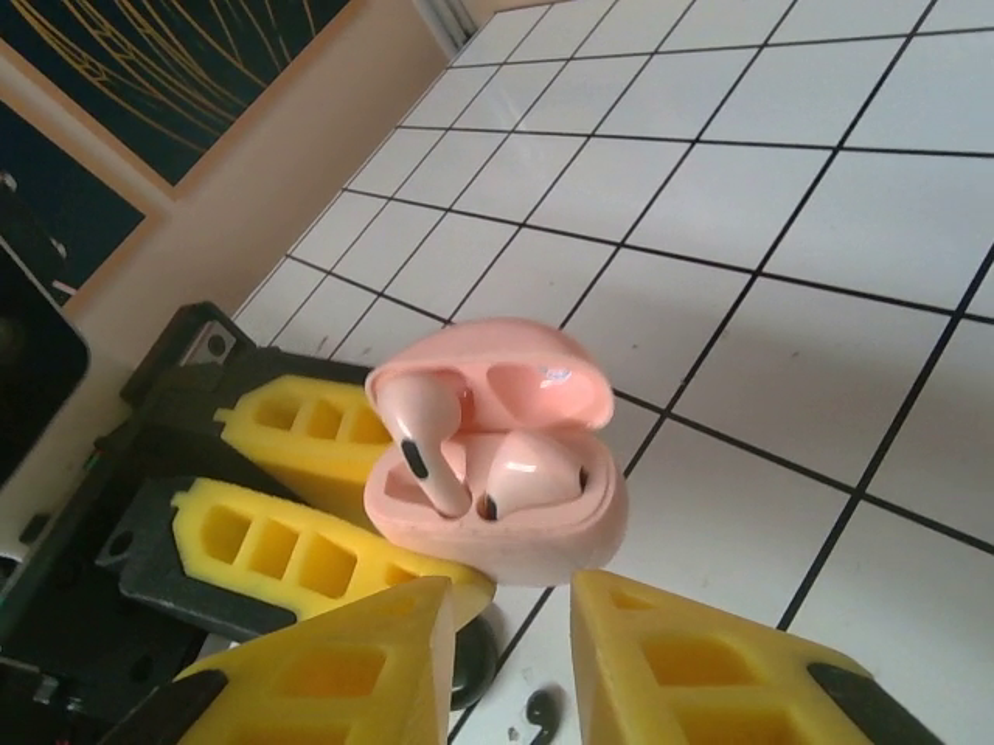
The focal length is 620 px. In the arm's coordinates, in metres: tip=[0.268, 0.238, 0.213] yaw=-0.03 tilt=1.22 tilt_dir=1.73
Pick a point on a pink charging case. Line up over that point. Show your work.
Pink charging case: at (514, 520)
Where the gripper would land: below the picture
Error right in the picture ≈ 0.002 m
Error up in the picture ≈ 0.014 m
Picture right, in the arm's axes = (cos(yaw), sin(yaw)) = (cos(-0.03), sin(-0.03)) = (1.000, -0.030)
Picture up, in the arm's axes = (-sin(yaw), cos(yaw)) = (0.030, 1.000)
Move = error right × picture right + error up × picture up = 0.002 × (1.000, -0.030) + 0.014 × (0.030, 1.000) = (0.002, 0.014) m
New position = tip + move = (0.268, 0.238) + (0.002, 0.014) = (0.270, 0.252) m
Distance to move = √(0.002² + 0.014²) = 0.014 m
Lined up already (within 0.02 m)? 0.014 < 0.02, so yes
